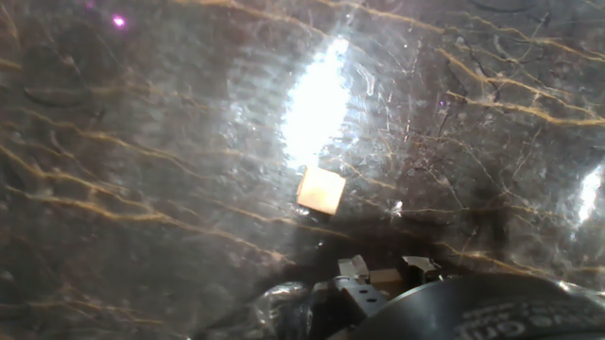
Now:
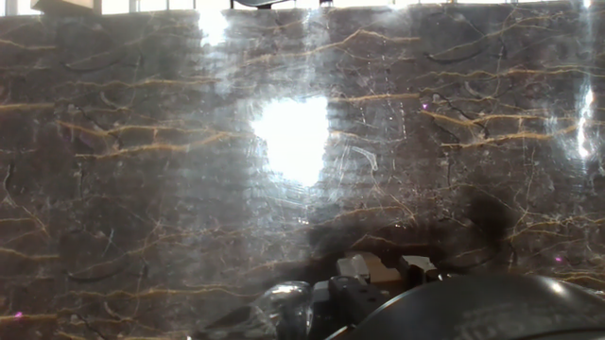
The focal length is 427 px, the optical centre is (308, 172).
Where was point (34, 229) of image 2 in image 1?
[5, 30]
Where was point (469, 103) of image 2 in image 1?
[491, 59]
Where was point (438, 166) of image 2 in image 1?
[434, 113]
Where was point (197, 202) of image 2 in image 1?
[176, 62]
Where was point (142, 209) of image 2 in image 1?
[119, 49]
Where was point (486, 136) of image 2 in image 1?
[495, 99]
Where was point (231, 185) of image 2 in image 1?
[217, 57]
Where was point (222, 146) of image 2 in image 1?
[221, 14]
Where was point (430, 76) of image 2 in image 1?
[462, 17]
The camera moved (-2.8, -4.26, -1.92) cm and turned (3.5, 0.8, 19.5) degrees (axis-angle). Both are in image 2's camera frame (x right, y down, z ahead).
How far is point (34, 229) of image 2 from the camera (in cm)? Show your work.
Match in image 1: (5, 30)
Lens distortion: small
With the camera's turn undone = (5, 30) rotated by (-3.5, -0.8, -19.5) degrees = (-26, 166)
Shift in y = 166 − 229 = -63 px
Pixels from centre = 166 − 172 = -6 px
Depth = (focal length × move down − pixels from centre × move ahead) ÷ shift = (427 × (-4.26) − (-6) × (-1.92)) ÷ (-63) = (-1819.02 − 11.52) ÷ (-63) = -1830.54 ÷ (-63) = 29.1 cm
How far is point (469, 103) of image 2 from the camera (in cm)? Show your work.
Match in image 1: (491, 59)
Lens distortion: small
With the camera's turn undone = (491, 59) rotated by (-3.5, -0.8, -19.5) degrees = (438, 35)
Shift in y = 35 − 103 = -68 px
Pixels from centre = 35 − 172 = -137 px
Depth = (focal length × move down − pixels from centre × move ahead) ÷ shift = (427 × (-4.26) − (-137) × (-1.92)) ÷ (-68) = (-1819.02 − 263.04) ÷ (-68) = -2082.06 ÷ (-68) = 30.6 cm
